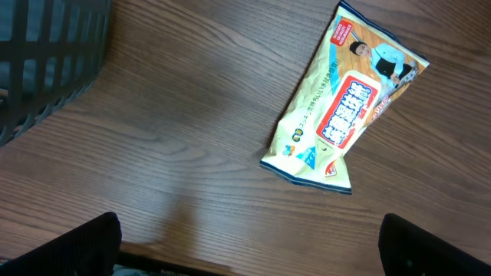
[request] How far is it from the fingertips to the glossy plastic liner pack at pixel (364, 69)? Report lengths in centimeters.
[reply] Approx. 27.8 centimetres.
